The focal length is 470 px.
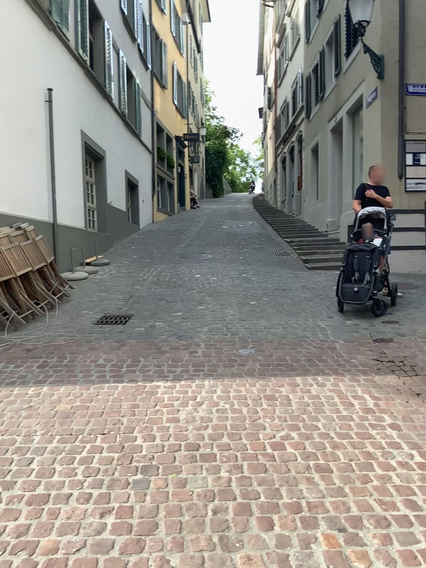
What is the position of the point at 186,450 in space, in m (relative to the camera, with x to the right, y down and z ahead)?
(-0.14, 0.97, 2.66)

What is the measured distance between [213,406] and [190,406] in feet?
0.49

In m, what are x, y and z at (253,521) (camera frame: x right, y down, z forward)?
(0.18, 1.08, 2.09)

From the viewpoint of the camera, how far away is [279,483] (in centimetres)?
236

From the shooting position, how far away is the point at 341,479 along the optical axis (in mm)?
2396

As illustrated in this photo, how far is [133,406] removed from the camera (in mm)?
3201

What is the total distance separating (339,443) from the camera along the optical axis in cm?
274

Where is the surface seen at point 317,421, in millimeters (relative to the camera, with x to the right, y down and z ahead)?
(667, 911, 2996)

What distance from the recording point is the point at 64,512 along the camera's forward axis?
2141mm

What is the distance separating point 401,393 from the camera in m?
3.44

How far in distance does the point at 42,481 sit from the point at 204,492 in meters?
0.82

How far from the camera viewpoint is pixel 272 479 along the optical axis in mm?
2396

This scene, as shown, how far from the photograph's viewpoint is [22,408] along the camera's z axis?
3.17m

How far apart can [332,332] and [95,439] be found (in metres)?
2.88

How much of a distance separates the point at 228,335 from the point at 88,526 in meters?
2.84

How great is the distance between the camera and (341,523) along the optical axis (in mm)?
2074
